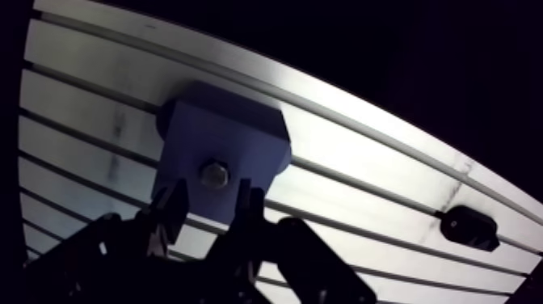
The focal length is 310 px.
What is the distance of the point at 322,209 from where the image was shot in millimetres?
298

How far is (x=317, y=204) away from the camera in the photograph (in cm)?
29.5

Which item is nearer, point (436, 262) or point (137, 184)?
point (137, 184)

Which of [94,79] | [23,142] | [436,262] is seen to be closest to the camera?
[94,79]

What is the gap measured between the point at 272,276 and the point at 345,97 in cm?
21.1

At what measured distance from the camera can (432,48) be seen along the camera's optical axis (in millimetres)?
234

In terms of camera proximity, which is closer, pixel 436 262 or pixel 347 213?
pixel 347 213

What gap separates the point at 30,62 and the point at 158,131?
0.162 metres

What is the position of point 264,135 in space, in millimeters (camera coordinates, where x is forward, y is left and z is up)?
(189, 2, 15)

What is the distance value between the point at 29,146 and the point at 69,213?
0.088 meters

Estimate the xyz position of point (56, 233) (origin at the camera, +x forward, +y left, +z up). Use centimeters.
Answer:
(30.2, 25.6, -8.8)

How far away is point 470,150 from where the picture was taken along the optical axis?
0.278 meters

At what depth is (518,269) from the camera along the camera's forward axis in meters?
0.377

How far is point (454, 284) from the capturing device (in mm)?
369

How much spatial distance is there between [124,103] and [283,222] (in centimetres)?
19.2

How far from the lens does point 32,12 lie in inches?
8.01

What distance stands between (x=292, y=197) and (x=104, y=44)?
0.721 ft

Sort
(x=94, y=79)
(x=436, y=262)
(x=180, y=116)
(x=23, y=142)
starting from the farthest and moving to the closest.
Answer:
(x=436, y=262) > (x=23, y=142) > (x=94, y=79) > (x=180, y=116)

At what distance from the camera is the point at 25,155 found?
26.4cm

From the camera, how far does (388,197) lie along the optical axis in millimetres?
302

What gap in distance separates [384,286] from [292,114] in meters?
0.259

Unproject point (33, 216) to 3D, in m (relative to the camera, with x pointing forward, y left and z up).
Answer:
(0.294, 0.286, -0.068)

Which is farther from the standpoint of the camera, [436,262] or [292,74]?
[436,262]
